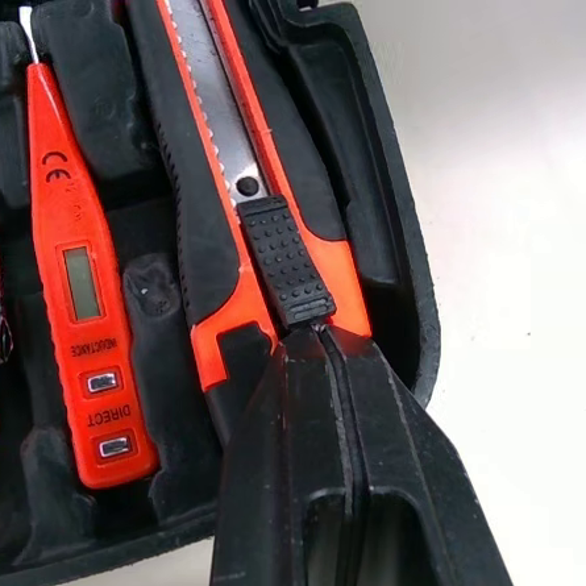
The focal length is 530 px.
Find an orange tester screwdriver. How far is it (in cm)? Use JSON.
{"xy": [79, 290], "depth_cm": 11.5}
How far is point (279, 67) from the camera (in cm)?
12.7
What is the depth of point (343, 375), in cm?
8.2
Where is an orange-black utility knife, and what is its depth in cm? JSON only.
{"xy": [220, 158], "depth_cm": 11.6}
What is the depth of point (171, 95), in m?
0.12
